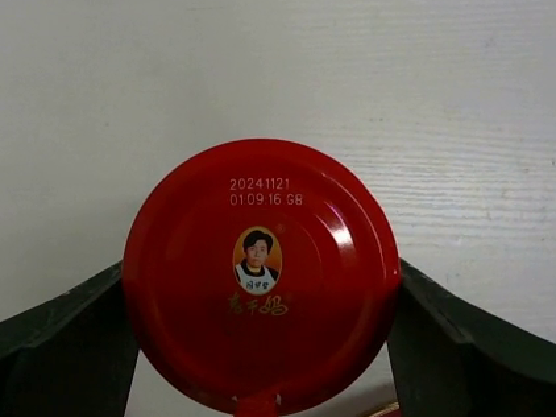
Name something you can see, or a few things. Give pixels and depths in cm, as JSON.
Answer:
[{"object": "red-capped jar", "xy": [261, 271], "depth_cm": 11.8}]

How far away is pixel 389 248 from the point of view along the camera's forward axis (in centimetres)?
12.2

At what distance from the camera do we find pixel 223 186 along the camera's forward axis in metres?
0.120

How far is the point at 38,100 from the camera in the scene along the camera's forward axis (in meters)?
0.254

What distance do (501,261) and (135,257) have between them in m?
0.201

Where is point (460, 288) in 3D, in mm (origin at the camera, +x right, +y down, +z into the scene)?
(92, 40, 256)

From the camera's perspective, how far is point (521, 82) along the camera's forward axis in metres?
0.260

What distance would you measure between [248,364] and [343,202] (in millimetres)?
44

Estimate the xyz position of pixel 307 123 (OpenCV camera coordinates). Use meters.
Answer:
(0.015, -0.042, 0.257)

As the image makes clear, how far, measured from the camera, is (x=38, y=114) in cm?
25.4

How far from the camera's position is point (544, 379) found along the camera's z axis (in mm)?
60

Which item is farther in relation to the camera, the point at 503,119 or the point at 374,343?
the point at 503,119

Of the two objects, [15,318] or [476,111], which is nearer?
[15,318]

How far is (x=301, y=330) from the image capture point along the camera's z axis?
11.8 cm

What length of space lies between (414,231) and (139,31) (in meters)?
0.170

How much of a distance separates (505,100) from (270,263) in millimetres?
196

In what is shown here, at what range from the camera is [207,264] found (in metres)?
0.118

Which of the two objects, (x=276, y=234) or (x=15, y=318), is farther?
(x=276, y=234)
